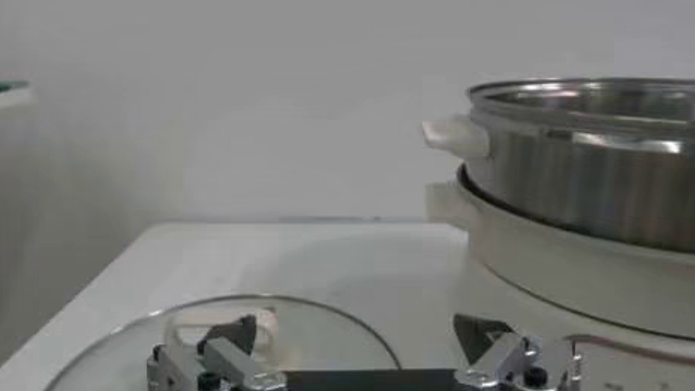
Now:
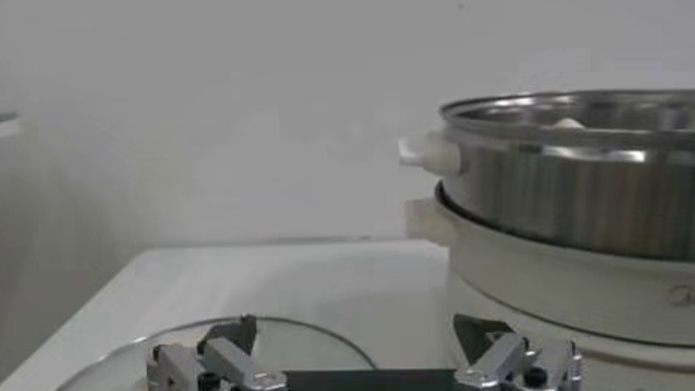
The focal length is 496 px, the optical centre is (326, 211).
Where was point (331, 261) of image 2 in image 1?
[343, 241]
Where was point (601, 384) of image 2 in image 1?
[624, 375]
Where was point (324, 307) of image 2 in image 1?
[336, 288]
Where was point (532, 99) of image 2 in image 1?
[560, 85]
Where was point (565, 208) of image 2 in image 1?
[599, 198]
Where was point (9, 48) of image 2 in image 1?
[20, 13]
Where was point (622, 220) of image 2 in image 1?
[658, 212]
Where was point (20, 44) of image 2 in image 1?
[31, 9]
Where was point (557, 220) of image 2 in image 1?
[585, 209]
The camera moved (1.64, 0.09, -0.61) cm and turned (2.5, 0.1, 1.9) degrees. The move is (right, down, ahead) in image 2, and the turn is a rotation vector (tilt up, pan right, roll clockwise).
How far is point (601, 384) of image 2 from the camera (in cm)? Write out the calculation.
In image 1: (624, 375)
Lens distortion: small
With the camera's turn undone = (624, 375) rotated by (-2.5, -0.1, -1.9) degrees = (633, 389)
Parallax in x = 633 - 601 = 32 px
Pixels from centre = 633 - 326 = 307 px
Depth = (focal length * move right - pixels from centre * move ahead) / parallax = (496 * 1.64 - 307 * (-0.61)) / 32 = (813.44 - (-187.27)) / 32 = 1000.71 / 32 = 31.3 cm
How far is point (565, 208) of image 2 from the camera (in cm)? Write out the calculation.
In image 1: (599, 198)
Lens distortion: small
With the camera's turn undone = (599, 198) rotated by (-2.5, -0.1, -1.9) degrees = (597, 211)
Parallax in x = 597 - 565 = 32 px
Pixels from centre = 597 - 326 = 271 px
Depth = (focal length * move right - pixels from centre * move ahead) / parallax = (496 * 1.64 - 271 * (-0.61)) / 32 = (813.44 - (-165.31)) / 32 = 978.75 / 32 = 30.6 cm
